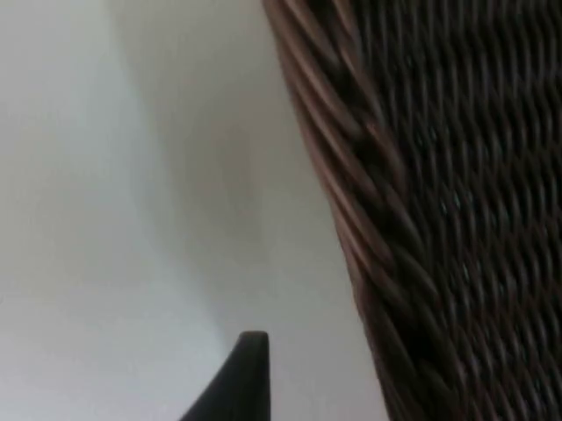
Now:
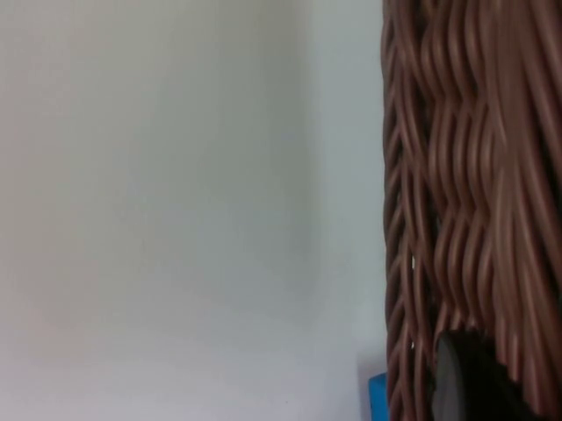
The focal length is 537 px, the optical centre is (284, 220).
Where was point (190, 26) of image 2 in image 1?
[32, 252]
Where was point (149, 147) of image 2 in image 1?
out of view
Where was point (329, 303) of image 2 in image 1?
out of view
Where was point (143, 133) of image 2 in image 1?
out of view
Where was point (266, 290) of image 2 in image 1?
out of view
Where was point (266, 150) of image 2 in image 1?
[284, 392]
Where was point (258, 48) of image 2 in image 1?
[199, 212]
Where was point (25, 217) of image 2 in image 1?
out of view
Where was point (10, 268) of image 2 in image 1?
out of view
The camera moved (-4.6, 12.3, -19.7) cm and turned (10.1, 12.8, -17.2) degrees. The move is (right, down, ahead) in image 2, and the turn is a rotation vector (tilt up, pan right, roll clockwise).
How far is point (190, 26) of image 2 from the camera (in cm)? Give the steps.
Match in image 1: (32, 252)
Lens distortion: small
Without the rotation = (32, 252) rotated by (-10.1, -12.8, 17.2) degrees = (-152, 250)
Parallax in x = -152 - 190 = -342 px
Pixels from centre = -152 - 284 = -436 px
Depth = (focal length * move right - pixels from centre * move ahead) / parallax = (537 * (-4.6) - (-436) * (-19.7)) / (-342) = (-2470.2 - 8589.2) / (-342) = -11059.4 / (-342) = 32.3 cm
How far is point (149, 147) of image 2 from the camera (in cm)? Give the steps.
Match in image 1: out of view, so can't triangulate
Depth: about 31.2 cm
